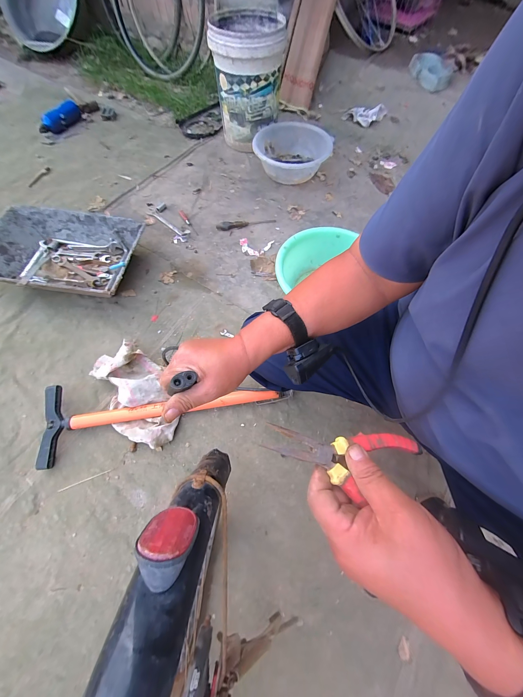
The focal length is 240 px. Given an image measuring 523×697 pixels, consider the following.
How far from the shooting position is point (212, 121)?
124.2cm

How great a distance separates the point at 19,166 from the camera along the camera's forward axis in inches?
41.25

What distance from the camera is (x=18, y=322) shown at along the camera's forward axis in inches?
28.88

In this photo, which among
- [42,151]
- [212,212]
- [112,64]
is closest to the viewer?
[212,212]

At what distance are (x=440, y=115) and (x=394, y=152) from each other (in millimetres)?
267

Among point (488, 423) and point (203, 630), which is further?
point (203, 630)

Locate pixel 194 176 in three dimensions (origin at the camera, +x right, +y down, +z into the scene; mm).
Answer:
(-300, -772, 1058)

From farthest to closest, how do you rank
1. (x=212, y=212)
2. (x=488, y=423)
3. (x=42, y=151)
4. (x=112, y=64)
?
(x=112, y=64), (x=42, y=151), (x=212, y=212), (x=488, y=423)

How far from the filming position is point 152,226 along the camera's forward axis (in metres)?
0.928

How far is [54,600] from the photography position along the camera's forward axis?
0.473 m

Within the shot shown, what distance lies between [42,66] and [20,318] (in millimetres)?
1807

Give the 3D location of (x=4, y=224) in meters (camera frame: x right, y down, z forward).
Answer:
(-0.841, -0.405, 0.772)

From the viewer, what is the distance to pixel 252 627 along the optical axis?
0.468 m

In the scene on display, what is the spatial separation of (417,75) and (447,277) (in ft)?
5.553

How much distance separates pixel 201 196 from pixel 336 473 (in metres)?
1.159

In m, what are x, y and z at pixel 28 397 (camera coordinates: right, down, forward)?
(-0.633, 0.134, 0.641)

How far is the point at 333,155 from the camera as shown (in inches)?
43.57

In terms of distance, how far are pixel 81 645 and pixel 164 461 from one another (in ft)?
1.075

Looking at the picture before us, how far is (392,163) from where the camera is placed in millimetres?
1085

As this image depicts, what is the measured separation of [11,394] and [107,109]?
58.83 inches

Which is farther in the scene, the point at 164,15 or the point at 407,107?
the point at 164,15

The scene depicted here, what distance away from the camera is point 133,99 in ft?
4.309

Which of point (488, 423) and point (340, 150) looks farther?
point (340, 150)
